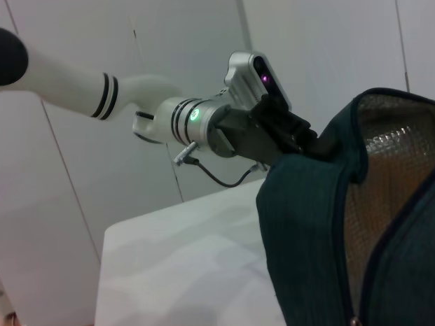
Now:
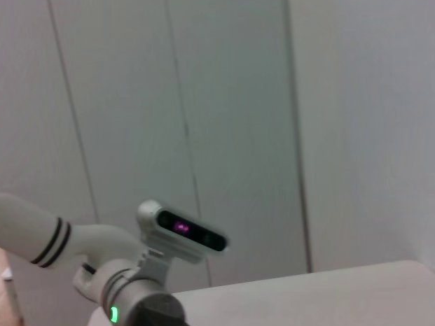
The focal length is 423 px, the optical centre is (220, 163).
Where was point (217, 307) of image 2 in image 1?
[216, 203]
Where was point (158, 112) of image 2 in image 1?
[120, 74]
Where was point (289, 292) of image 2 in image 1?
hidden
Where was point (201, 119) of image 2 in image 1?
[162, 75]
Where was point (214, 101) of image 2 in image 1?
[172, 55]
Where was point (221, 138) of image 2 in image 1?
[184, 91]
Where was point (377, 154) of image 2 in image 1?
[332, 58]
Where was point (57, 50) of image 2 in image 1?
[8, 23]
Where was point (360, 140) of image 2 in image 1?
[315, 53]
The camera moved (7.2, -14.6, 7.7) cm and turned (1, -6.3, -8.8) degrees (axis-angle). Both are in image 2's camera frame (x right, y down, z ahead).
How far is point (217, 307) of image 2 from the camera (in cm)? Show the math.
In image 1: (216, 203)
Lens distortion: small
Without the rotation = (216, 203) rotated by (-1, 6.3, 8.8) degrees = (256, 213)
Shift in y = 213 - 307 = -94 px
Pixels from centre = 213 - 163 = 50 px
Depth = (focal length * move down - pixels from centre * move ahead) / shift = (423 * (-14.6) - 50 * 7.7) / (-94) = (-6175.8 - 385) / (-94) = -6560.8 / (-94) = 69.8 cm
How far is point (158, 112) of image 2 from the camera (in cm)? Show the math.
In image 1: (120, 74)
Lens distortion: small
Without the rotation = (120, 74) rotated by (-1, 6.3, 8.8) degrees = (182, 73)
Shift in y = 73 - 112 = -39 px
Pixels from centre = 73 - 163 = -90 px
Depth = (focal length * move down - pixels from centre * move ahead) / shift = (423 * (-14.6) - (-90) * 7.7) / (-39) = (-6175.8 - (-693)) / (-39) = -5482.8 / (-39) = 140.6 cm
